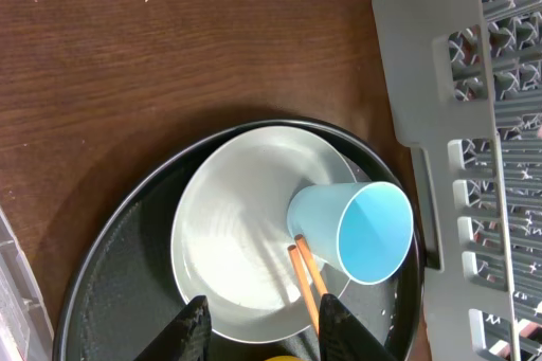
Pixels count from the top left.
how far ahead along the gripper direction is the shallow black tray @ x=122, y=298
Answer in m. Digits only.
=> 0.126
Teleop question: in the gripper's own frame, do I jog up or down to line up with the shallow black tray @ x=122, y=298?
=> down
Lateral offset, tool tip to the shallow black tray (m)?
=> left by 0.109
